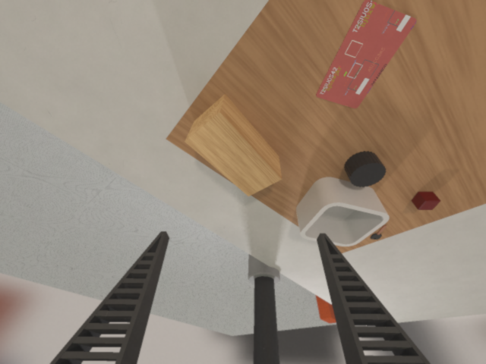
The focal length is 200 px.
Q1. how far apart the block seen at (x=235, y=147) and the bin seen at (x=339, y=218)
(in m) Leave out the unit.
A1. 0.267

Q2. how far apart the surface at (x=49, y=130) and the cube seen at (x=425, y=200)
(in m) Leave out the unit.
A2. 0.560

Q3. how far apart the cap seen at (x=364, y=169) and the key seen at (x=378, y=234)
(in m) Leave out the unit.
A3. 0.221

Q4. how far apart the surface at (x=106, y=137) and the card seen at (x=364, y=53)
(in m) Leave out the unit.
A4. 0.330

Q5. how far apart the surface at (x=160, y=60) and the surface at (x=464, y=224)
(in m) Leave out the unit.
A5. 0.571

